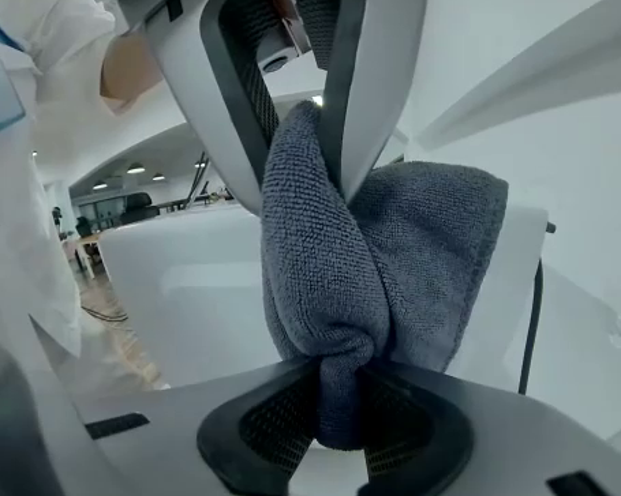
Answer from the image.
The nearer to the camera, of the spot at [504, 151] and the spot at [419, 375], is the spot at [419, 375].
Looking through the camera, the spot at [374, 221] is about 8.1 cm away.
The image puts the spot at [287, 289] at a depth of 7.7 cm.
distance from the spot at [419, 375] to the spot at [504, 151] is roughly 123.1 cm
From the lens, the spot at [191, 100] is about 5.5 cm away.
